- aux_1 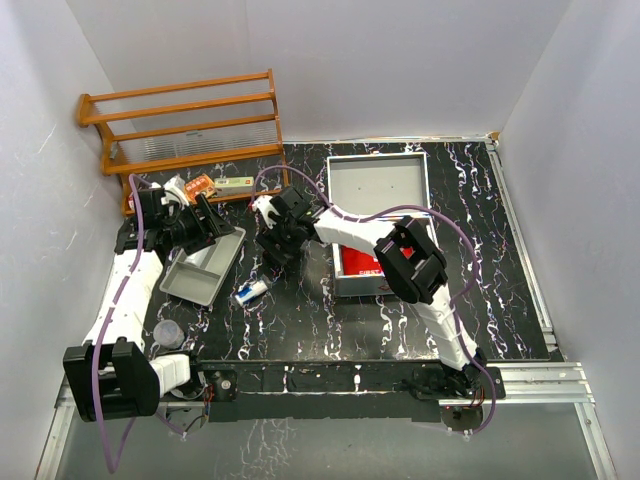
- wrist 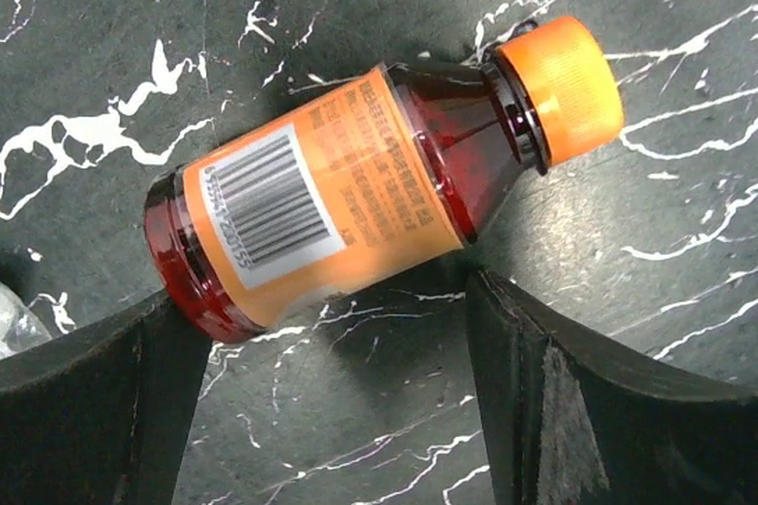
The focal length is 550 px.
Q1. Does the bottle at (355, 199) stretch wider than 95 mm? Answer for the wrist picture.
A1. no

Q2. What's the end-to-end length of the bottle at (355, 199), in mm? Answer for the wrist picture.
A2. approx. 99 mm

